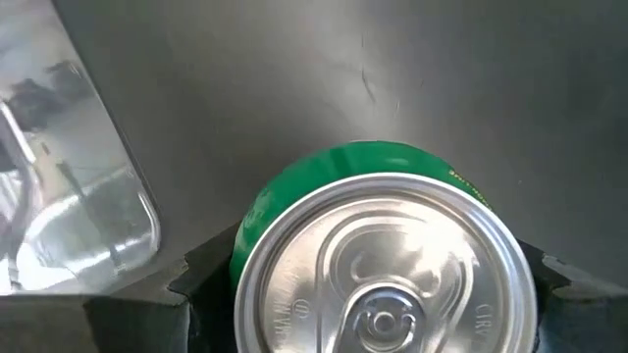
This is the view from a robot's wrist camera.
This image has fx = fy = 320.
How much left-right adjustment before the fingers are lined up with the soda can at column 380, row 268, in cm? Number only. Positive means right. 0.2
